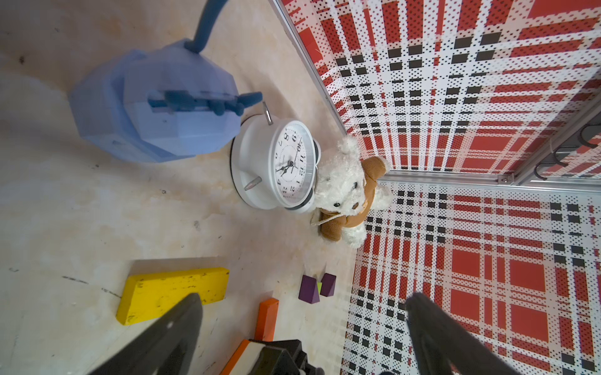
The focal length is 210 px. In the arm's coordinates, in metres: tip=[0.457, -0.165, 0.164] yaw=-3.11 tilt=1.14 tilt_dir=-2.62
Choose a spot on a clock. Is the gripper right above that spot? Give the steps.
Clock: at (285, 162)
Where the gripper would land: (137, 253)
Offset right in the image ≈ 0.137 m
Offset up in the image ≈ 0.073 m
Image right, in the arm's axes = (cos(yaw), sin(yaw)) = (cos(-3.11), sin(-3.11)) = (-1.000, -0.032)
Image up, in the arm's axes = (-sin(yaw), cos(yaw)) = (0.032, -1.000)
Move = offset right × image right + offset up × image up = 0.137 × (-1.000, -0.032) + 0.073 × (0.032, -1.000) = (-0.135, -0.077) m
Target = tip + move = (0.457, -0.165) + (-0.135, -0.077) = (0.322, -0.242) m
Distance to move = √((-0.135)² + (-0.077)²) = 0.155 m
Lined up (within 0.02 m)? 0.155 ≥ 0.02, so no
